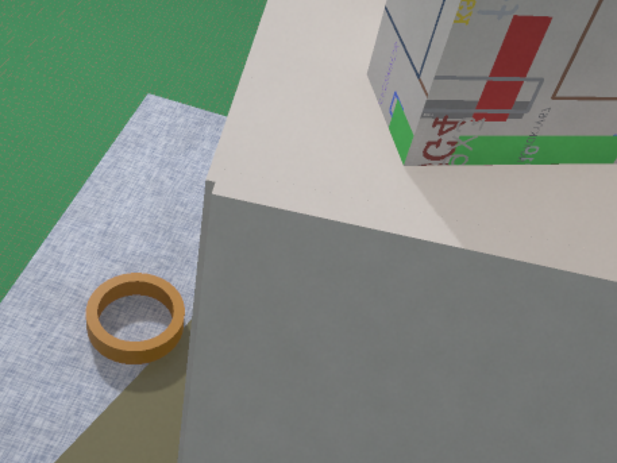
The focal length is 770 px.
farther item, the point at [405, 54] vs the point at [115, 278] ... the point at [115, 278]
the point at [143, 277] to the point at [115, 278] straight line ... 3 cm
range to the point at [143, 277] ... 81 cm
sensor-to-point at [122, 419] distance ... 72 cm
